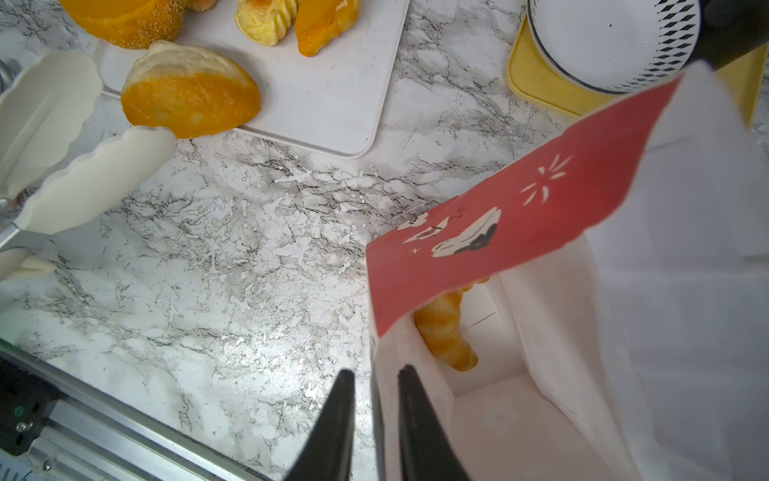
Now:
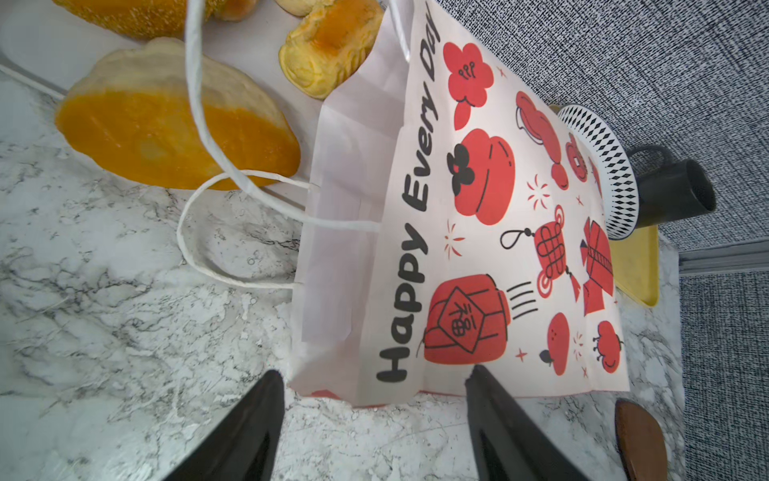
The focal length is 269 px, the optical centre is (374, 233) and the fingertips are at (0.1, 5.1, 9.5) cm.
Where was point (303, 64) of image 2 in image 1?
[247, 22]
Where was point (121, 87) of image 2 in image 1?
[135, 81]
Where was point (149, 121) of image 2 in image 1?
[152, 97]
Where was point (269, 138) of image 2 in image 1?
[223, 87]
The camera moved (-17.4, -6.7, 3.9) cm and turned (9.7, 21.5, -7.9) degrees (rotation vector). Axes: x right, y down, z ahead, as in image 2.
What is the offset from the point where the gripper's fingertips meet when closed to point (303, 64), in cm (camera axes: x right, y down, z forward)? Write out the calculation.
Same point in image 1: (247, 22)
Lens distortion: small
Corrected for the turn = (247, 22) rotated by (-9.7, -21.5, 7.9) degrees = (156, 22)
Disparity in x = 156 − 303 = -147 px
Pixels from centre = 156 − 374 = -218 px
Depth = (focal length × move right − pixels from centre × move ahead) ÷ disparity = (269 × (-17.4) − (-218) × 3.9) ÷ (-147) = (-4680.6 − (-850.2)) ÷ (-147) = -3830.4 ÷ (-147) = 26.1 cm
Right of the camera ≈ -6.9 cm
Down from the camera ≈ -15.3 cm
Offset = (right, down, depth) − fingertips = (-6.9, -15.3, 26.1) − (0.1, 5.1, 9.5) = (-7.0, -20.4, 16.6) cm
Is that point where the fingertips would close? no
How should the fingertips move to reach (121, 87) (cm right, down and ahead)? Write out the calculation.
Same point in image 1: (135, 81)
Lens distortion: small
Corrected for the turn = (135, 81) rotated by (-9.7, -21.5, 7.9) degrees = (-56, 21)
Disparity in x = -56 − 121 = -177 px
Pixels from centre = -56 − 374 = -430 px
Depth = (focal length × move right − pixels from centre × move ahead) ÷ disparity = (269 × (-17.4) − (-430) × 3.9) ÷ (-177) = (-4680.6 − (-1677)) ÷ (-177) = -3003.6 ÷ (-177) = 17.0 cm
Right of the camera ≈ -16.0 cm
Down from the camera ≈ -8.7 cm
Offset = (right, down, depth) − fingertips = (-16.0, -8.7, 17.0) − (0.1, 5.1, 9.5) = (-16.1, -13.8, 7.5) cm
Is that point where the fingertips would close? no
